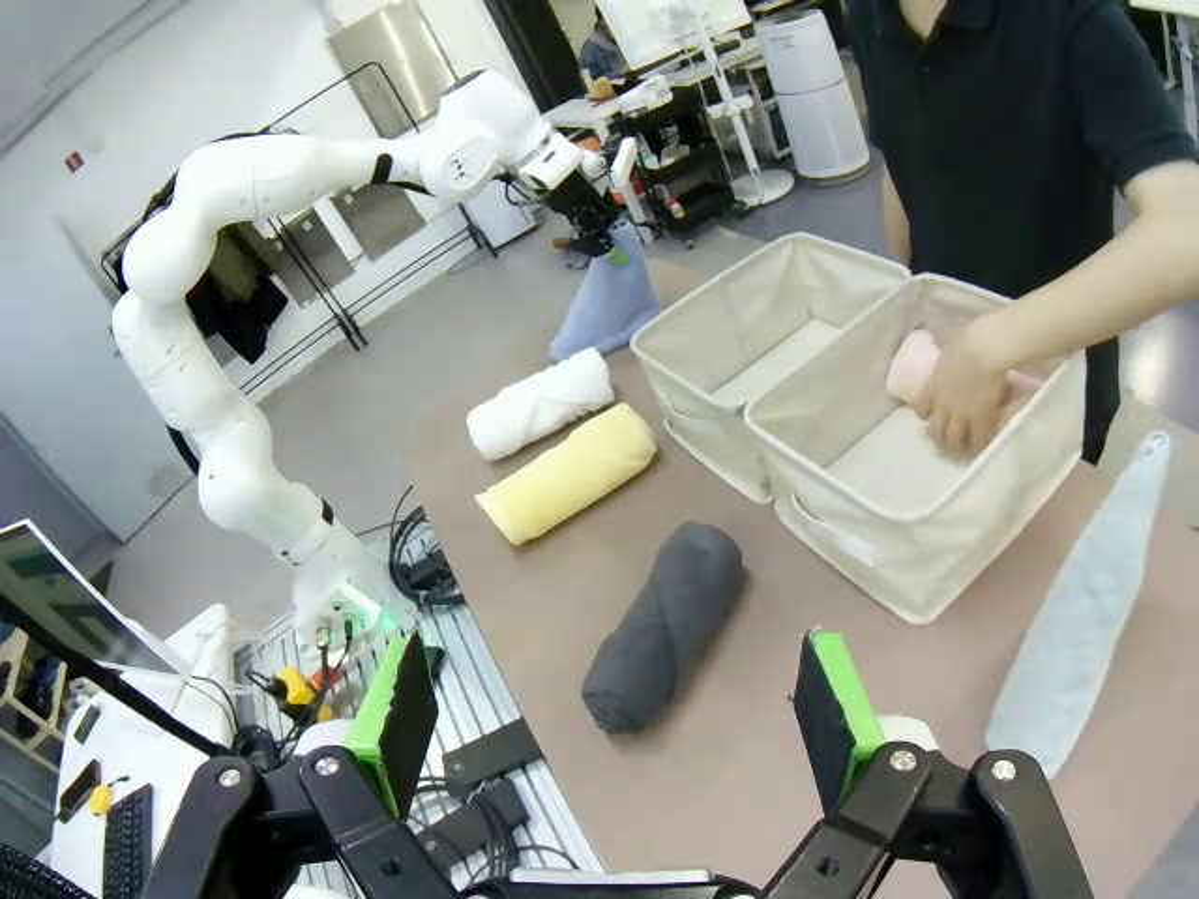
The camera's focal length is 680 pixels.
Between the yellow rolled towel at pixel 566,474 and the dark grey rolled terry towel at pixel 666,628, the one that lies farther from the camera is the yellow rolled towel.
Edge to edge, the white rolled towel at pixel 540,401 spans 8 centimeters.
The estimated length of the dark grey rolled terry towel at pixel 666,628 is 21 centimeters.
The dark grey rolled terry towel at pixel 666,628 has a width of 8 centimeters.
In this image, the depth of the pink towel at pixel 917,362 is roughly 67 centimeters.
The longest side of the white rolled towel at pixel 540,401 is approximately 21 centimeters.
